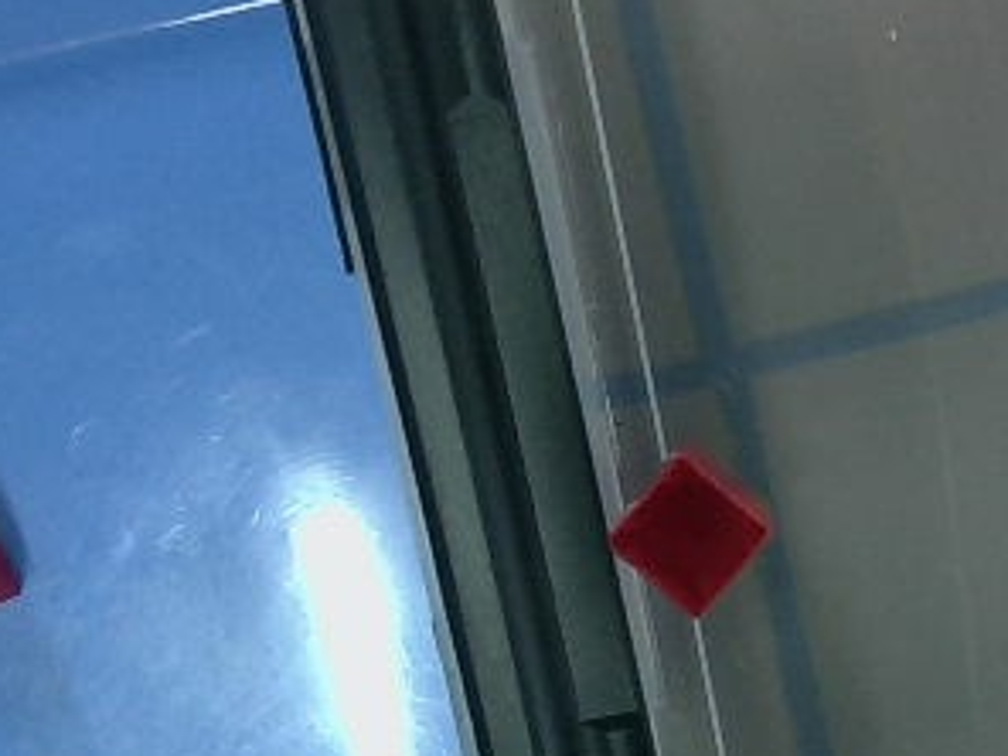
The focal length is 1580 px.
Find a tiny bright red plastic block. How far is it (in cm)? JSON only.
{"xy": [696, 526], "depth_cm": 40.3}
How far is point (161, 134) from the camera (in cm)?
44.8
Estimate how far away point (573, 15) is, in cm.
43.9
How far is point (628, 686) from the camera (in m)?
0.294
